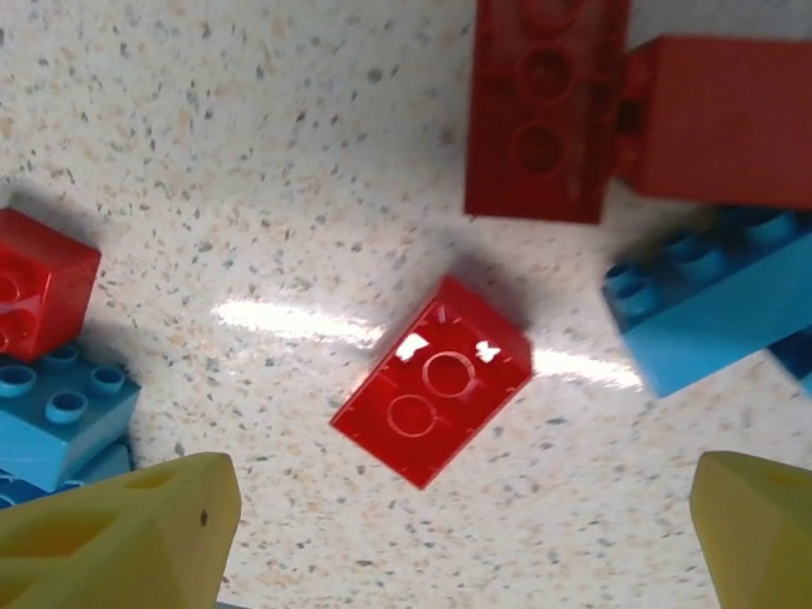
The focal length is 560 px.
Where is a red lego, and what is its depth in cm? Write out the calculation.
Location: (461, 361)
Edge pixels: (381, 459), (498, 315)
Apparent span = √((498 − 381)² + (459 − 315)²) = 186 px
Real span ≈ 5.0 cm
Distance from the camera = focal length × real span ÷ apparent span = 560 × 5.0 ÷ 186 = 15.1 cm
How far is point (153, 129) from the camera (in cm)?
15.3
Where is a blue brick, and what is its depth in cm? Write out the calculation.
Location: (67, 407)
Edge pixels: (69, 346), (69, 477)
Apparent span = 477 − 346 = 131 px
Real span ≈ 4.0 cm
Distance from the camera = focal length × real span ÷ apparent span = 560 × 4.0 ÷ 131 = 17.1 cm
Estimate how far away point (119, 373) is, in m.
0.172
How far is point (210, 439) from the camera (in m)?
0.181
